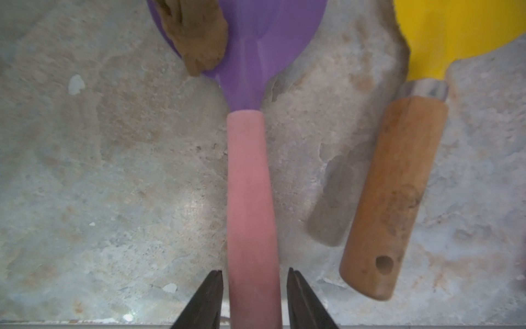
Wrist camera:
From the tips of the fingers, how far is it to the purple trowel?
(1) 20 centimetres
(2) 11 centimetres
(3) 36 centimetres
2

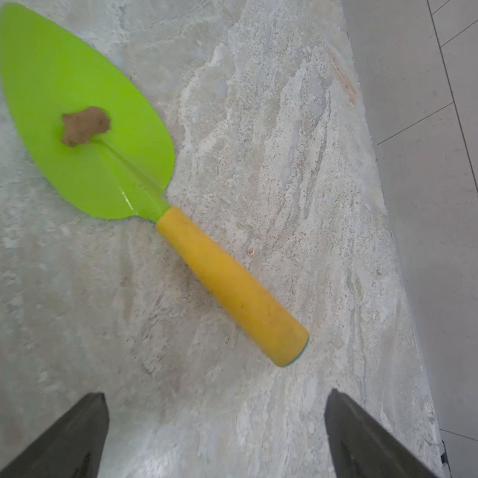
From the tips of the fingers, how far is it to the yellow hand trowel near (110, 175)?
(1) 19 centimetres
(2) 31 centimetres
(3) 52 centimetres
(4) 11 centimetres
4

